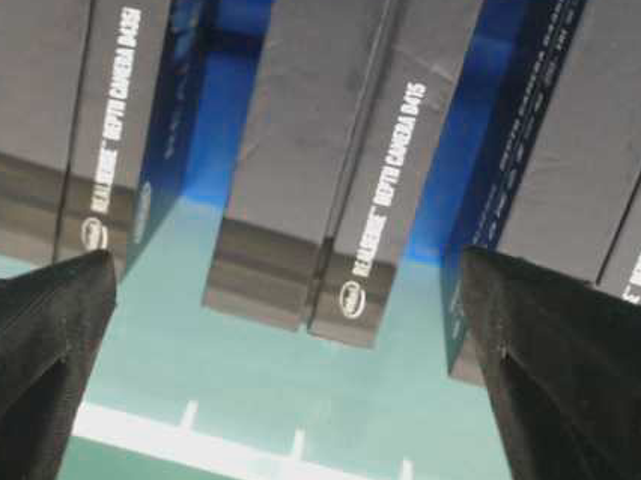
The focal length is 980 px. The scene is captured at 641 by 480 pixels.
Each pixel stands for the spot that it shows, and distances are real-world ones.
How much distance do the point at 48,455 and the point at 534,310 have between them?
6.8 cm

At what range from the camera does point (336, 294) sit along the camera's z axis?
0.956 feet

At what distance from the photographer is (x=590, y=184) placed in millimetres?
276

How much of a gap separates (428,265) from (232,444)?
5.55 inches

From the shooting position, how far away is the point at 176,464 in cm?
45.5

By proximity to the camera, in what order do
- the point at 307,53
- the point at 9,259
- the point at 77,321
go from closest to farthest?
the point at 77,321 < the point at 307,53 < the point at 9,259

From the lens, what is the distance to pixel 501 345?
14.1cm

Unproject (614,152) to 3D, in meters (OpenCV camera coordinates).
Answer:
(0.081, -0.024, 0.272)

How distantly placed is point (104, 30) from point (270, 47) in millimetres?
46

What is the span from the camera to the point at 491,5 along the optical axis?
34.9 cm

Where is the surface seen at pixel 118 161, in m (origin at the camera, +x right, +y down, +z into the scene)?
(-0.059, -0.023, 0.283)

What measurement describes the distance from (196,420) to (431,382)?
82 mm

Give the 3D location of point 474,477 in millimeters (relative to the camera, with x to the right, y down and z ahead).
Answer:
(44, 67, 278)

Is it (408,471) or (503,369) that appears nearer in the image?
(503,369)

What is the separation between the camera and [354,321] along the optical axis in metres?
0.294

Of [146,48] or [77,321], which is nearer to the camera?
[77,321]

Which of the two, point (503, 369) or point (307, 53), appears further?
point (307, 53)

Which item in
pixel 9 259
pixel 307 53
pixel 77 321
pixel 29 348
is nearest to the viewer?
pixel 29 348

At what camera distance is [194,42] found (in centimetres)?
32.2

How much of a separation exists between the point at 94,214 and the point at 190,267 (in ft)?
0.203

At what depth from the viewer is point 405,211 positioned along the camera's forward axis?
0.281m

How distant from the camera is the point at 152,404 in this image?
0.891ft

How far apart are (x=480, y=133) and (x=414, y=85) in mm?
102
